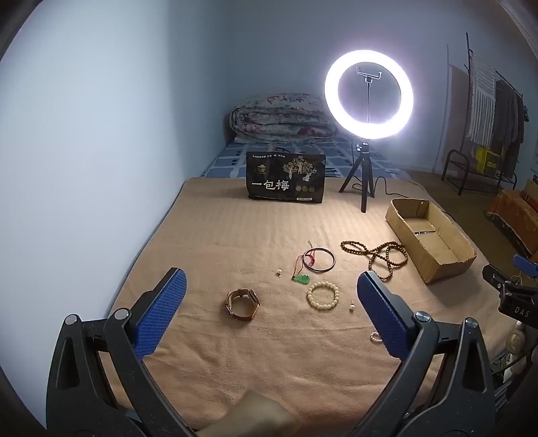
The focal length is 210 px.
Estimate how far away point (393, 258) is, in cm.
40.8
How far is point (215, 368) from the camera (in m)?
0.234
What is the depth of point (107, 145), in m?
0.317
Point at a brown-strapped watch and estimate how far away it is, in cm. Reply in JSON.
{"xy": [241, 291], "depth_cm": 34.4}
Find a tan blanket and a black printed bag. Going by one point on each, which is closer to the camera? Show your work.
Tan blanket: at (316, 361), depth ≈ 24.4 cm
Black printed bag: at (275, 175), depth ≈ 60.9 cm
Comparison: 24.4 < 60.9
Closer to the camera: tan blanket
